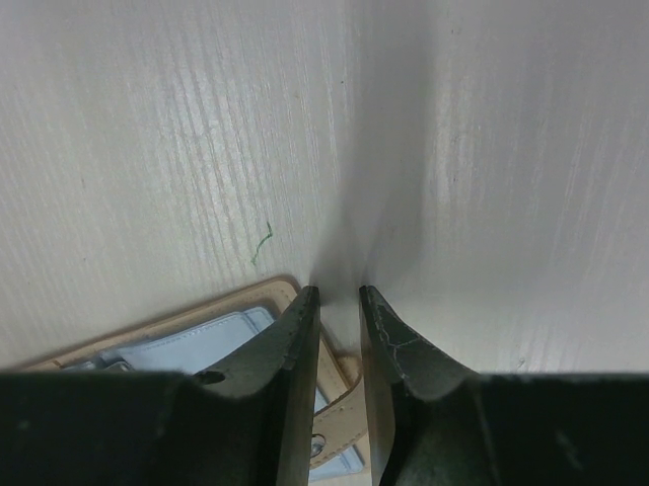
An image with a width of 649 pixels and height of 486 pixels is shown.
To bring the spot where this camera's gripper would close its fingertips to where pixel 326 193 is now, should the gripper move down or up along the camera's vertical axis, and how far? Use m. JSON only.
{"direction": "up", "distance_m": 0.032}

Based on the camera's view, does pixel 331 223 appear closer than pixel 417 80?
No

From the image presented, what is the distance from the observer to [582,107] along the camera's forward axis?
116 millimetres

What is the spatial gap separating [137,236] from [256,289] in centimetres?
4.3

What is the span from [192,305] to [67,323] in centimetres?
5.1

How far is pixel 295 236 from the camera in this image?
143mm

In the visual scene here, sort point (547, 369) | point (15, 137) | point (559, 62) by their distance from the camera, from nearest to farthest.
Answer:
point (559, 62) → point (15, 137) → point (547, 369)

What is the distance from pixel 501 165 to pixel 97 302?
0.480ft

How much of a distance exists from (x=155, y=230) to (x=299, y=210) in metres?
0.049

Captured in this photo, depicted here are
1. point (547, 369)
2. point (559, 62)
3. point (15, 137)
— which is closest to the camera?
point (559, 62)

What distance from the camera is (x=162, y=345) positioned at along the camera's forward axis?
0.170 metres

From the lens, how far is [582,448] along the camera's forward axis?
3.0cm

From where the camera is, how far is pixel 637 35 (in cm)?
10.7

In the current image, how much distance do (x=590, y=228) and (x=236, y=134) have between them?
0.112 meters

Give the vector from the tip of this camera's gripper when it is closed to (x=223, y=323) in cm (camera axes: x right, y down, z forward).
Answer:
(-4.2, 1.2, 1.3)

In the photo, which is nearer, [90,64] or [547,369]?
[90,64]

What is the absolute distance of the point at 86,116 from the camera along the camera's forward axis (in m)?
0.129

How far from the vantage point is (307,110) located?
12.3 cm

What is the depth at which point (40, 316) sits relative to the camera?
6.62 inches

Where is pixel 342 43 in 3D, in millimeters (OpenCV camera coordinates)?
(5, -52, 114)

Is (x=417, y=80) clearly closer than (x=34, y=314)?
Yes

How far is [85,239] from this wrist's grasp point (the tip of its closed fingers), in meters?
0.087

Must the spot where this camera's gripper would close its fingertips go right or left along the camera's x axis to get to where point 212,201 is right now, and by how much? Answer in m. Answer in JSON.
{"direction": "left", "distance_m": 0.040}

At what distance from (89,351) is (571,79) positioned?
190 millimetres

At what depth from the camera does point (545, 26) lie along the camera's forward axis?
0.108 meters

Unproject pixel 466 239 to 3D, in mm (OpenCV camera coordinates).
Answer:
(46, -1, 139)

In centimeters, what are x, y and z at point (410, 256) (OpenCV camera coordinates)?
(2.8, 0.4, 14.3)
